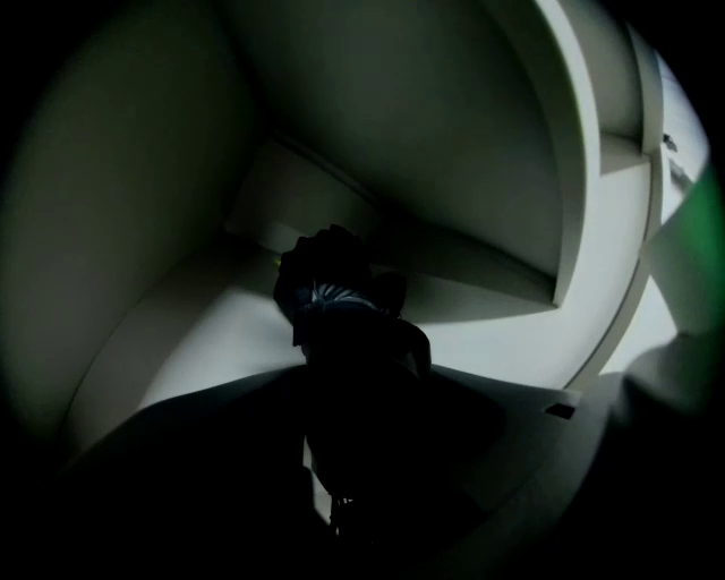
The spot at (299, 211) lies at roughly 31.3 centimeters from the camera.
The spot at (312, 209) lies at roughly 31.9 centimeters from the camera.
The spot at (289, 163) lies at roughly 26.4 centimeters from the camera.
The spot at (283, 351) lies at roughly 16.5 centimeters from the camera.
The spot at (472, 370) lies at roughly 14.5 centimeters from the camera.
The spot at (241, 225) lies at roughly 28.3 centimeters from the camera.
